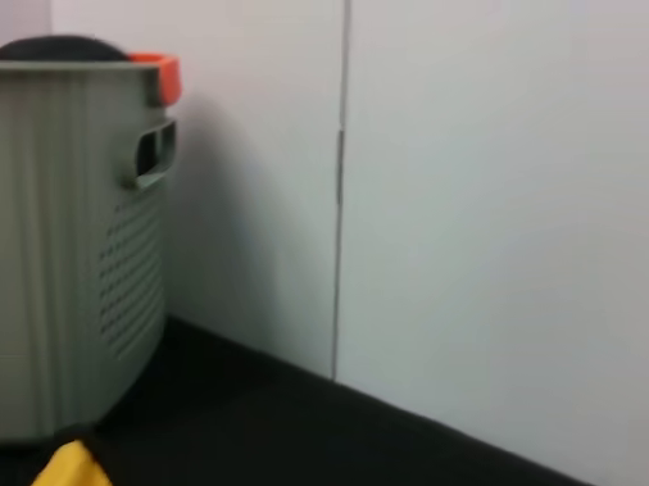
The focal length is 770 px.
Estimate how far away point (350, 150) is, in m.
0.468
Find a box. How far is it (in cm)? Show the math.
Position in the image: (45, 257)
Edge pixels: (55, 58), (55, 434)
Span in the image = 434 - 58 = 376 px
Actual span ≈ 18.8 cm
Depth = focal length · actual span / span in the image = 770 · 18.8 / 376 = 38.5 cm
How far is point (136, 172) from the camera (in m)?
0.420
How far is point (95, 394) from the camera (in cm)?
42.6
